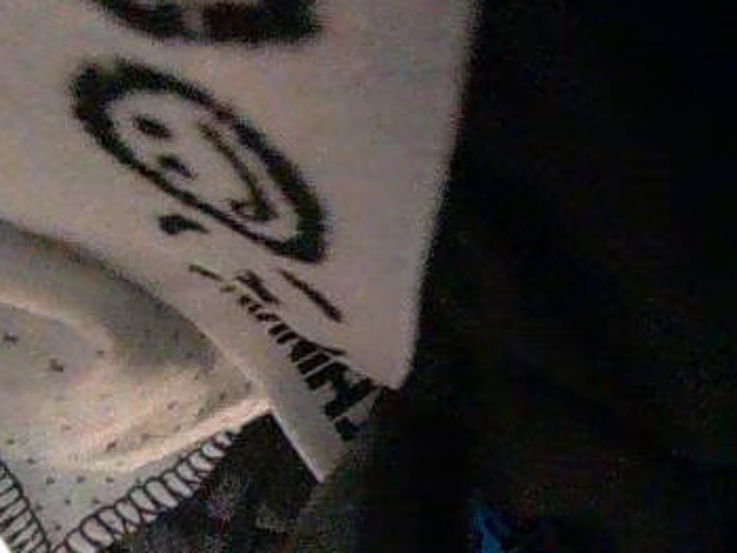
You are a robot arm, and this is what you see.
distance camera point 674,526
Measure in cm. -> Maybe 7.2 cm.
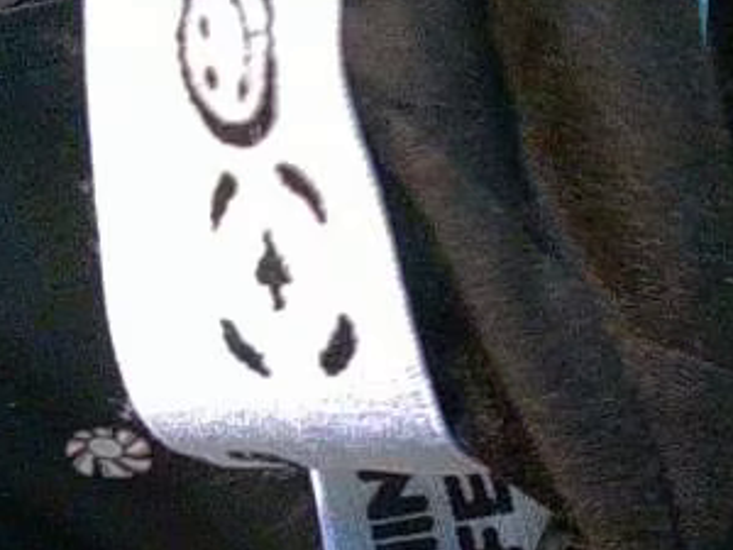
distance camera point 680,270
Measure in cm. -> Maybe 7.8 cm.
